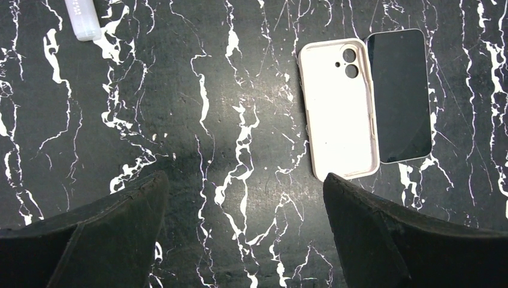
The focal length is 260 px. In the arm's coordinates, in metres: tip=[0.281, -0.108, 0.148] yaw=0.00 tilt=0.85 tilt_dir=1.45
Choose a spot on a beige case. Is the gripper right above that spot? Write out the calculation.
Beige case: at (335, 114)
Going straight down, the gripper lands at: (230, 159)
Error right in the picture ≈ 0.116 m
Error up in the picture ≈ 0.049 m
Picture right, in the arm's axes = (cos(yaw), sin(yaw)) = (cos(0.00), sin(0.00)) = (1.000, 0.000)
Picture up, in the arm's axes = (-sin(yaw), cos(yaw)) = (0.000, 1.000)
Move = error right · picture right + error up · picture up = 0.116 · (1.000, 0.000) + 0.049 · (0.000, 1.000) = (0.116, 0.049) m
New position = tip + move = (0.281, -0.108) + (0.116, 0.049) = (0.397, -0.059) m
Length of the move = √(0.116² + 0.049²) = 0.126 m
Lined up (within 0.02 m)? 0.126 ≥ 0.02, so no
